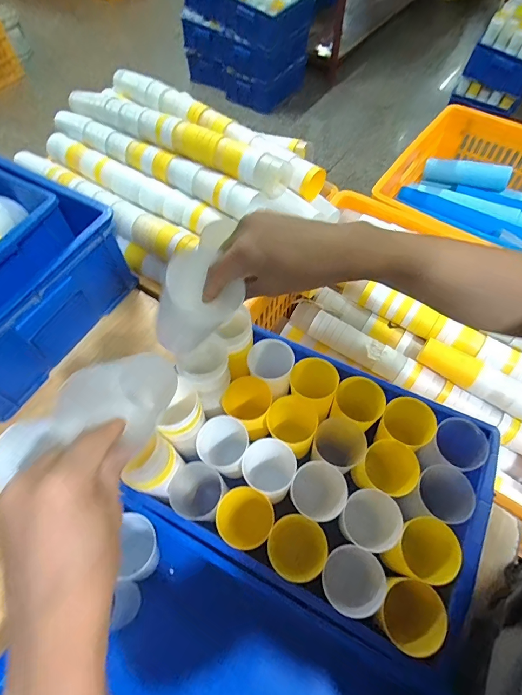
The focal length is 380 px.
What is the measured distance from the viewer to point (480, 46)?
1869 mm

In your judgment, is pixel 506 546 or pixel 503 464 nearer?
pixel 506 546

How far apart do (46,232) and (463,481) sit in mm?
635

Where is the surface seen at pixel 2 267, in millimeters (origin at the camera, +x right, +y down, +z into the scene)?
(-345, -107, 511)

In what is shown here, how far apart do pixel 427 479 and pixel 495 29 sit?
8.079 ft

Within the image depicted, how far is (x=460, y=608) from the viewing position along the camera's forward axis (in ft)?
1.345

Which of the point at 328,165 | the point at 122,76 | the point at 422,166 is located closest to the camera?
the point at 122,76

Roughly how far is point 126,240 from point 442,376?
670 millimetres

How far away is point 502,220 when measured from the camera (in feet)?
3.082

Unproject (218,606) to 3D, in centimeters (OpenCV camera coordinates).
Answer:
(-5.3, 32.2, 47.4)

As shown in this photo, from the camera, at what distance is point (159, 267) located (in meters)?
0.710

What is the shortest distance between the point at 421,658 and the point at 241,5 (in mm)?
2747

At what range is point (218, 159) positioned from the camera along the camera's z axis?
2.347 ft

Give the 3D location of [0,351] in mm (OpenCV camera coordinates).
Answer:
(-362, 5, 531)

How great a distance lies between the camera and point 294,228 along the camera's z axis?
0.298m

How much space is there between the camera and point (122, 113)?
80.7 cm

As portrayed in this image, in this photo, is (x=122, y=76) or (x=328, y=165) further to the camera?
(x=328, y=165)

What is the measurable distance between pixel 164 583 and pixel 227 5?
9.081 feet

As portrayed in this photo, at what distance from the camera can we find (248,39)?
2.191 metres

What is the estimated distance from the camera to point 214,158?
71.9 cm

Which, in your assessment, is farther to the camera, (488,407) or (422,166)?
(422,166)

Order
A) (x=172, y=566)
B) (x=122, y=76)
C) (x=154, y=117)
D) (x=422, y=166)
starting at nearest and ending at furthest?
(x=172, y=566)
(x=154, y=117)
(x=122, y=76)
(x=422, y=166)

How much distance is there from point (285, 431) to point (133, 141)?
0.669 meters
